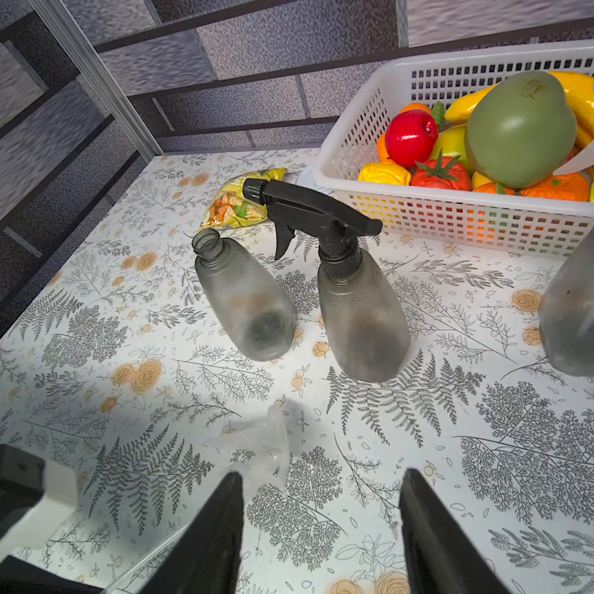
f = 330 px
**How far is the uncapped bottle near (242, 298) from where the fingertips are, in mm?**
249 mm

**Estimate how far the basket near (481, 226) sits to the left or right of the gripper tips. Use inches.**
Right by 6.7 in

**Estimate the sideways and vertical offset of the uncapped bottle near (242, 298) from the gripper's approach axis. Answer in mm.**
Left by 77 mm and down by 57 mm

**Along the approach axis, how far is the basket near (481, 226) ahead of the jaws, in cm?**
28.9 cm

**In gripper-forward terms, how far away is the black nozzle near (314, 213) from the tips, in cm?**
15.1 cm

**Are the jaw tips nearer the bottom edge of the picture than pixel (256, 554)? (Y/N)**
N

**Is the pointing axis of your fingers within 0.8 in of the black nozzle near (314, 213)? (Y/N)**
N

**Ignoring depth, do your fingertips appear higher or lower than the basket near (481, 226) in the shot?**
Lower

